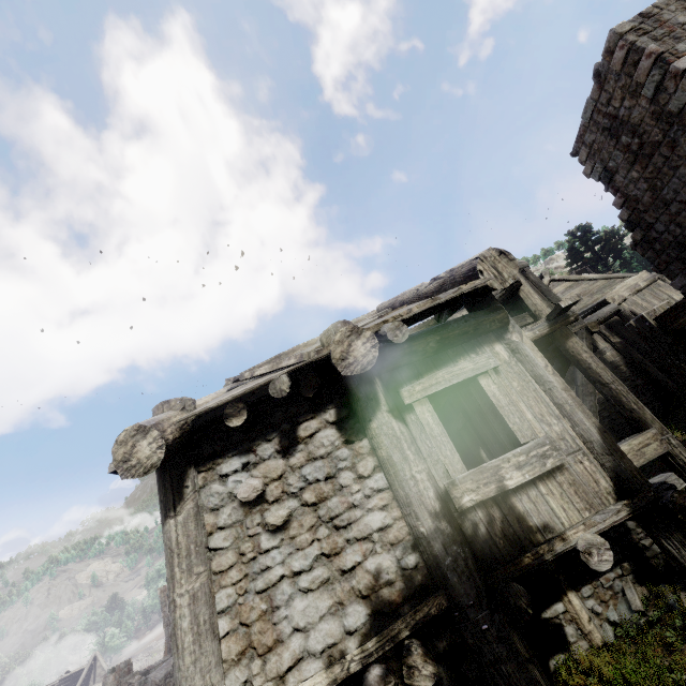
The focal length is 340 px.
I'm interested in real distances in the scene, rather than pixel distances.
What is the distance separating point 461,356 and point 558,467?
170 centimetres

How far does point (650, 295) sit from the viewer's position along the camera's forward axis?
17969mm

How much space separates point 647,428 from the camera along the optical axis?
20.6 feet

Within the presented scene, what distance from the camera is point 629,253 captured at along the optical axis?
4916 cm

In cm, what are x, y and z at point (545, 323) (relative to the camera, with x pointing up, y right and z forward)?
(43, 434, 737)

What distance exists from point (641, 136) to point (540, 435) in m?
11.8

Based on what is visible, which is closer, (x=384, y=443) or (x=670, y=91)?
(x=384, y=443)

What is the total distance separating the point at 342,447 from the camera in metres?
4.17

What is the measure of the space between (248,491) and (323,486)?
86cm

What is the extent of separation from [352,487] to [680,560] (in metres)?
3.34

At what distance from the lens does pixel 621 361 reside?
16.8 metres

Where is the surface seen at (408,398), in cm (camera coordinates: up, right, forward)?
(-71, 85, 441)

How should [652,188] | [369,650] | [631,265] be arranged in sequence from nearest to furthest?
[369,650], [652,188], [631,265]

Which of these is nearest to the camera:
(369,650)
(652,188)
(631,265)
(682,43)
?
(369,650)

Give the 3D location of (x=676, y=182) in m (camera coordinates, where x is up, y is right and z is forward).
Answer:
(4.76, 9.92, 10.19)

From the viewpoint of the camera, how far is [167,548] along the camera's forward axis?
373cm

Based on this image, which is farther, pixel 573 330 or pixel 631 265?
pixel 631 265

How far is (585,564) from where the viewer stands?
336 centimetres

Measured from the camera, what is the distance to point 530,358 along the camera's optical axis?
448 centimetres

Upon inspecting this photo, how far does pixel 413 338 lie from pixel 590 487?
261 centimetres

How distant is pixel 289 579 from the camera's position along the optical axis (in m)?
3.56

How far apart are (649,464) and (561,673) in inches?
366
